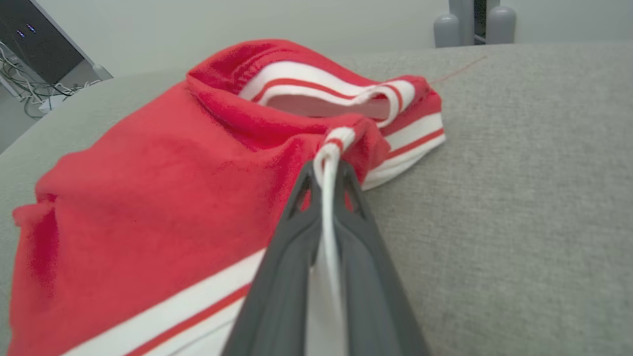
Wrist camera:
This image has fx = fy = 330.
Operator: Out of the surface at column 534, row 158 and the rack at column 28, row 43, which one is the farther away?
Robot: the rack at column 28, row 43
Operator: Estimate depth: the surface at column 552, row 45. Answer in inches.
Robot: about 8.1 inches
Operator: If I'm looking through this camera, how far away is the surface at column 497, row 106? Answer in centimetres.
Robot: about 18.0 centimetres
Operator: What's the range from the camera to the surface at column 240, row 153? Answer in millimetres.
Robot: about 123 millimetres
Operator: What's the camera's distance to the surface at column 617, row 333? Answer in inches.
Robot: about 4.0 inches
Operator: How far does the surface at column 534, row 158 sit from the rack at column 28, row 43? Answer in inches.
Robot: about 94.0 inches
